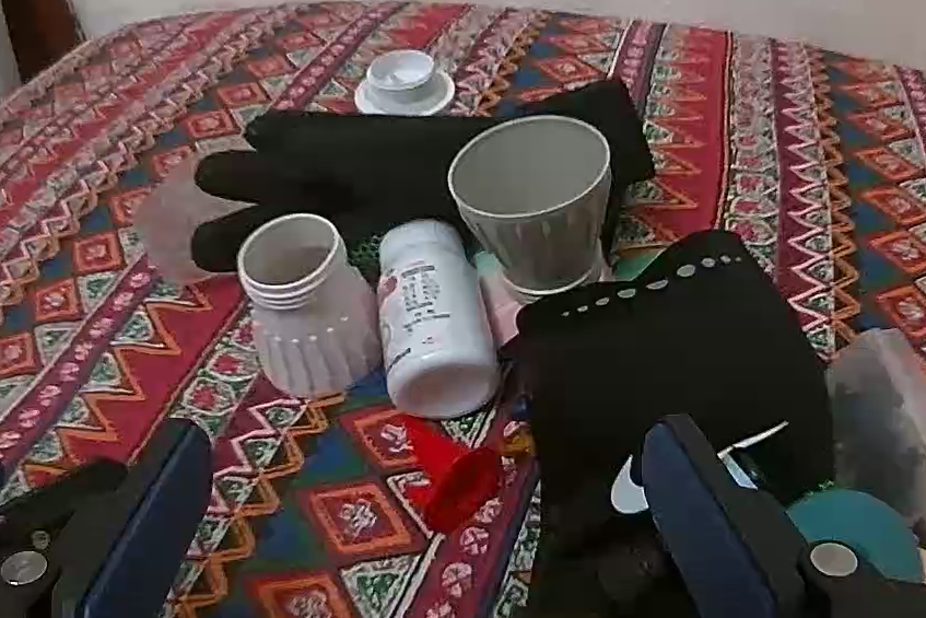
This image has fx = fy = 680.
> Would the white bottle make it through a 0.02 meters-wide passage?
no
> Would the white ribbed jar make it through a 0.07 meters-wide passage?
yes
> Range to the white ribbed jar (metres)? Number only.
0.269
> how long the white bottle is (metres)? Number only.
0.087
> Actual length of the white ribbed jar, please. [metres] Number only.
0.080
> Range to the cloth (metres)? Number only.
0.368
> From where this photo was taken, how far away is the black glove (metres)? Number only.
0.312
